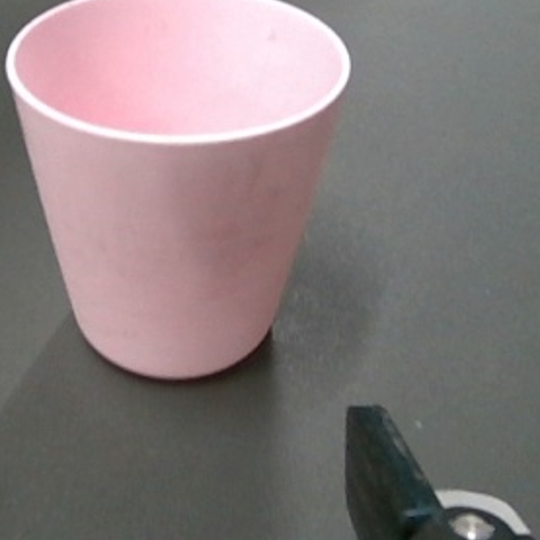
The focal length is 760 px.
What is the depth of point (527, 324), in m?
0.214
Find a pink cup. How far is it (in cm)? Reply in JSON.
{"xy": [178, 106], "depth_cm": 21.0}
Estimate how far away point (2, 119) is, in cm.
30.1
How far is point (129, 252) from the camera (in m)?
0.164
